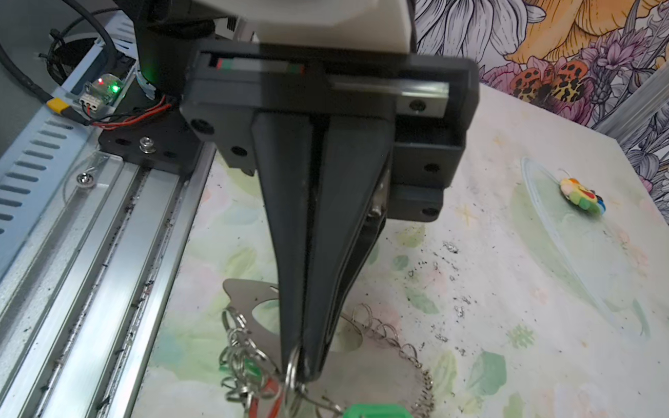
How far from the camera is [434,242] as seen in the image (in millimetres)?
351

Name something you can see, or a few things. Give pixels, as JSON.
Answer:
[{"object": "keyring", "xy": [375, 380]}]

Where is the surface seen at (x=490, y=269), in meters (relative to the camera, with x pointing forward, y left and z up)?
(0.352, -0.168, -0.062)

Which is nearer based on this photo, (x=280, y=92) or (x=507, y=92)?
(x=280, y=92)

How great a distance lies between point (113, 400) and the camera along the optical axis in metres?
0.200

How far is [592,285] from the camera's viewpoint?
389 millimetres

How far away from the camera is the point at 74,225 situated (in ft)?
0.847

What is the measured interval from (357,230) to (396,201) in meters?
0.048

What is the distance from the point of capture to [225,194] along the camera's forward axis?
311 millimetres

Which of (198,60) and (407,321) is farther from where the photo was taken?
(407,321)

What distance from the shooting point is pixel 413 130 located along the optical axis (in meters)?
0.132

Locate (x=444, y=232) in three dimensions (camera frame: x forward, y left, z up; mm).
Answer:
(365, -120, -26)

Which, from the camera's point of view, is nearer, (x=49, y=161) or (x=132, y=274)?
(x=132, y=274)

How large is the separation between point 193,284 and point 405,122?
0.195m

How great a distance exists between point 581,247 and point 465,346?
0.861 feet

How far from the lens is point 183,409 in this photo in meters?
0.204

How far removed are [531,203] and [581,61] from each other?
0.368 meters

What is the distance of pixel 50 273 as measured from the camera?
23.4cm
